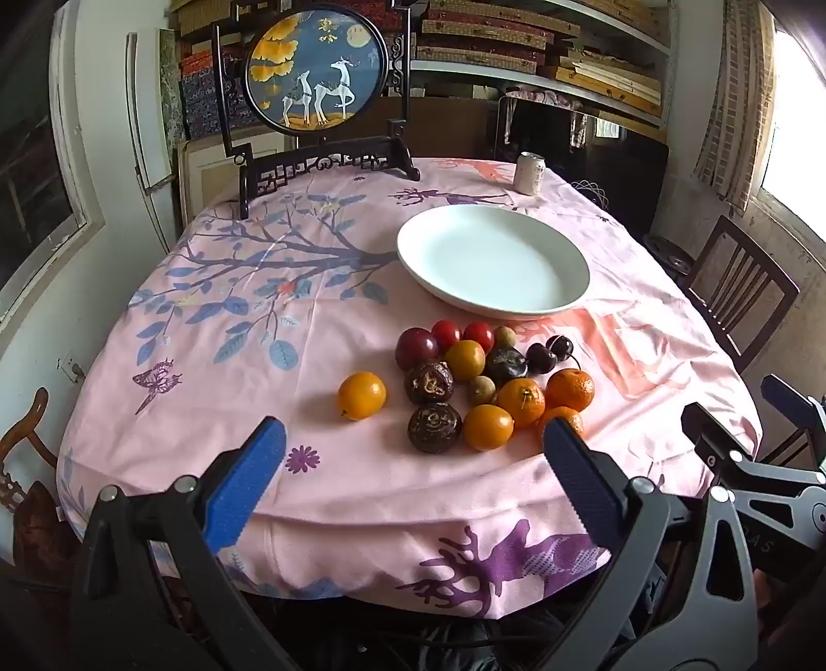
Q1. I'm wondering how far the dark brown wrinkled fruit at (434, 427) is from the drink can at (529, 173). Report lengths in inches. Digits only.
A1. 23.5

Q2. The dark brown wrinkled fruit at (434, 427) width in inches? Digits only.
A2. 1.6

